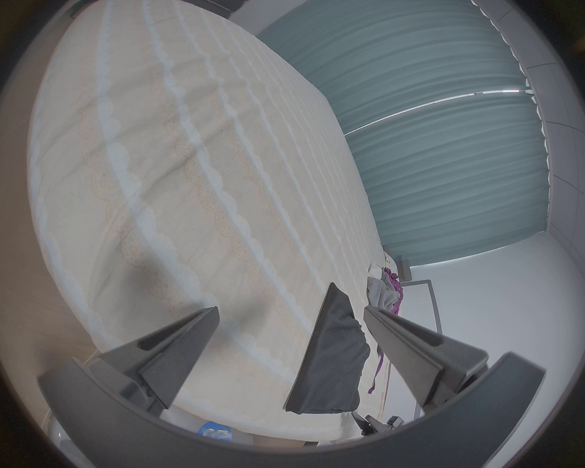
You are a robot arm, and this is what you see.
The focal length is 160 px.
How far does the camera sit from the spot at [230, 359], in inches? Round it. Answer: 5 in from the camera.
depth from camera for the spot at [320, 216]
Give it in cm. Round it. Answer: It's roughly 33 cm from the lens.
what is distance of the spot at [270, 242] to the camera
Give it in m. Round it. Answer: Looks like 0.19 m.
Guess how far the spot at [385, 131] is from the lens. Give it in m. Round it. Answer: 1.17 m.
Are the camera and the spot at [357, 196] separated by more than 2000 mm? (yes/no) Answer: No.
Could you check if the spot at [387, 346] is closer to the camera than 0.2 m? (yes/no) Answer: Yes.
